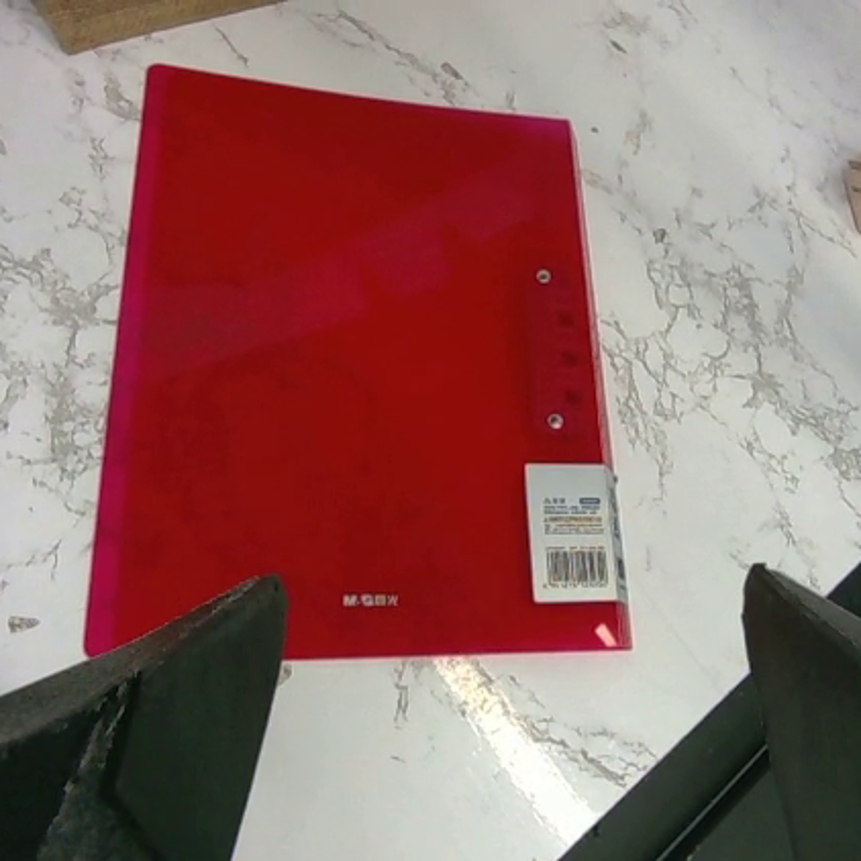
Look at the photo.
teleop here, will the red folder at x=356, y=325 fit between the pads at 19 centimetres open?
No.
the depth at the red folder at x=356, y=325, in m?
0.406
